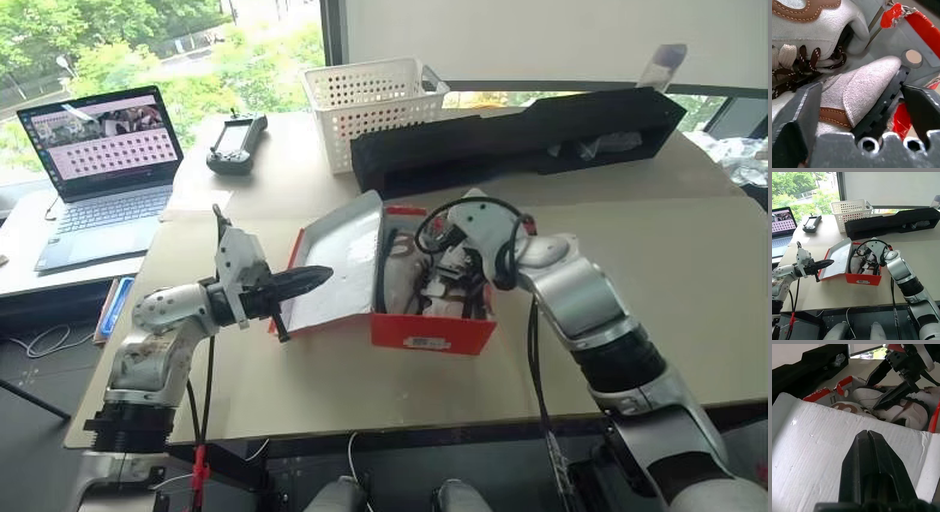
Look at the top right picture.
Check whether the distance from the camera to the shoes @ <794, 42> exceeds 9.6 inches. no
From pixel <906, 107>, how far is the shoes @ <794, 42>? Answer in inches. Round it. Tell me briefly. 4 inches
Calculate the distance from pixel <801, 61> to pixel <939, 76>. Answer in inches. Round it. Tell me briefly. 4 inches
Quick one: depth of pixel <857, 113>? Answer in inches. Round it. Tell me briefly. 4 inches, roughly.
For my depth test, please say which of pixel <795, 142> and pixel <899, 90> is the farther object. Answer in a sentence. That's pixel <899, 90>.
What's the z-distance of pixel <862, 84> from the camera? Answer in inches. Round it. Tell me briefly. Looks like 4 inches.
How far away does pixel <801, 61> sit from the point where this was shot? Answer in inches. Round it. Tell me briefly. Close to 4 inches.
